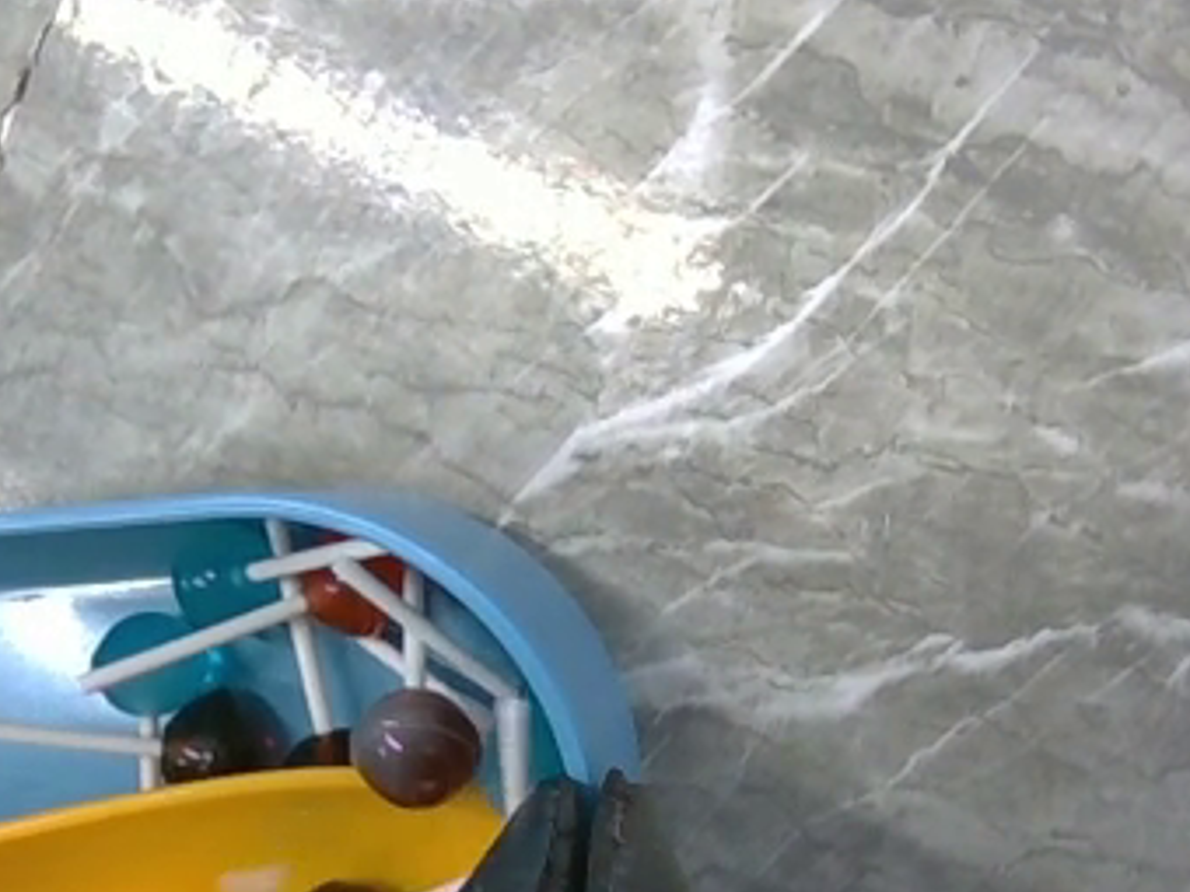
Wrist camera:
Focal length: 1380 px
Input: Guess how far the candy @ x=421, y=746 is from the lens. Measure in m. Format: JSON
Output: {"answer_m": 0.166}
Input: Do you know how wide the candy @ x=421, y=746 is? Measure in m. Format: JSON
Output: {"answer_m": 0.015}
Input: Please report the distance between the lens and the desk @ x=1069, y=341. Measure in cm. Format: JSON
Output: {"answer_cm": 17.1}
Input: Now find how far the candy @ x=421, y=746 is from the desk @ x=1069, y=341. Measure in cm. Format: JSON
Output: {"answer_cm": 9.4}
